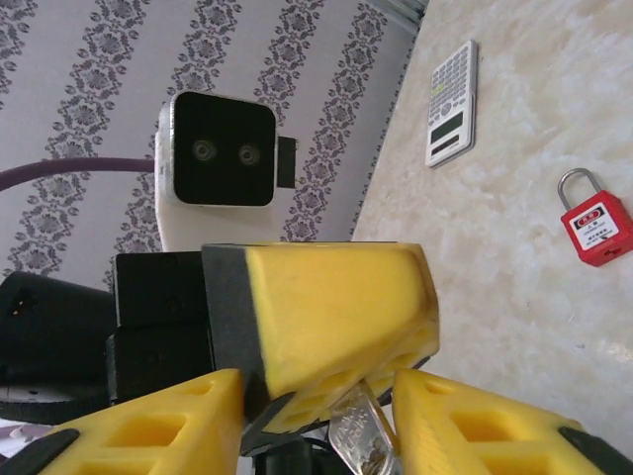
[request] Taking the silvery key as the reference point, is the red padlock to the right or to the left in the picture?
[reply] right
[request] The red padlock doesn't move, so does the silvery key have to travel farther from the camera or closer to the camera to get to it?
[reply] farther
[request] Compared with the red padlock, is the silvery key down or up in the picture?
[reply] down
